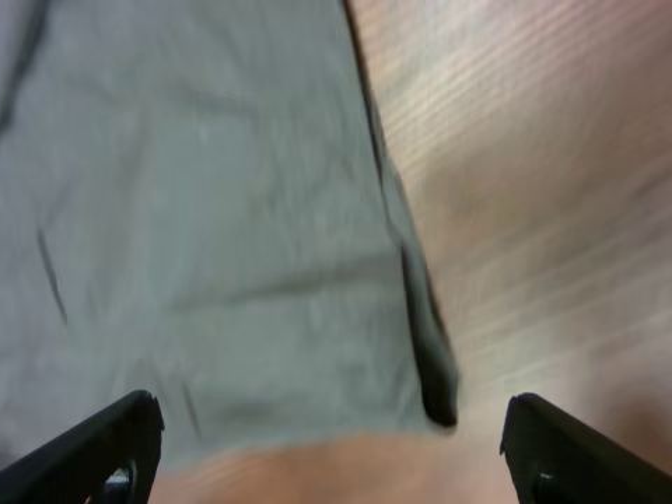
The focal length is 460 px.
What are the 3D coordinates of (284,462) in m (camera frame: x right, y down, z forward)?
(-0.036, 0.149, 0.321)

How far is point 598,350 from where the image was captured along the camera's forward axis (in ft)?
0.710

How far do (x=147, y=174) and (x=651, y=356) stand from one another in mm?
287

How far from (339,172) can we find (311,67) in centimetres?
5.3

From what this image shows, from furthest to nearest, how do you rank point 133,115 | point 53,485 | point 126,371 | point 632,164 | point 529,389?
point 126,371, point 133,115, point 529,389, point 632,164, point 53,485

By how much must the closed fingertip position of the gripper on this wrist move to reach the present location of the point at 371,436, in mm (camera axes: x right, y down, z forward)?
(23, 81, 189)

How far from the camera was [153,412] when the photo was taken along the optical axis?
0.093 m

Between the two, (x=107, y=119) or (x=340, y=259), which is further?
(x=107, y=119)

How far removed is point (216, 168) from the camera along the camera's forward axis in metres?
0.258

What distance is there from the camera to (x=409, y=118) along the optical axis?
0.694 ft

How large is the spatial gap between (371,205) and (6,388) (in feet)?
1.349

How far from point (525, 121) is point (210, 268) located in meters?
0.195

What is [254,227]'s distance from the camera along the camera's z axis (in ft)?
0.862

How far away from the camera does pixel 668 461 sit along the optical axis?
0.730 feet

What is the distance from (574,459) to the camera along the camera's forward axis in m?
0.070

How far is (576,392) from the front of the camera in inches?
8.96

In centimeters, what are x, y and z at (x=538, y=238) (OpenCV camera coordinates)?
(9.3, -0.6, 20.9)

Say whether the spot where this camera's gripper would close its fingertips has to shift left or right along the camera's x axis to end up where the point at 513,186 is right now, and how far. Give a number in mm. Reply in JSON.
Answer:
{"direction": "right", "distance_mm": 81}

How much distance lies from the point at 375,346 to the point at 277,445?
0.118 meters

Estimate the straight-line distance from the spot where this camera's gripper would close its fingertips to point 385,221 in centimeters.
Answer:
14.9

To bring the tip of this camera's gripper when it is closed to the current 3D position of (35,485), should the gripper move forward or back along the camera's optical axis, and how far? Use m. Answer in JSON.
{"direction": "back", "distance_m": 0.038}

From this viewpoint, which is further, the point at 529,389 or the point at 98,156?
the point at 98,156

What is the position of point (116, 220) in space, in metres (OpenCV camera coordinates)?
(-0.146, -0.021, 0.299)

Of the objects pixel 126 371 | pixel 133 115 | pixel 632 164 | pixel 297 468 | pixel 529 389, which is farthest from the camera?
pixel 126 371

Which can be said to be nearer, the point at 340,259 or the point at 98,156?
the point at 340,259

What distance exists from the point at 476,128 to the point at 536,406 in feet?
0.486

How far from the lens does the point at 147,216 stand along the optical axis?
0.289 metres
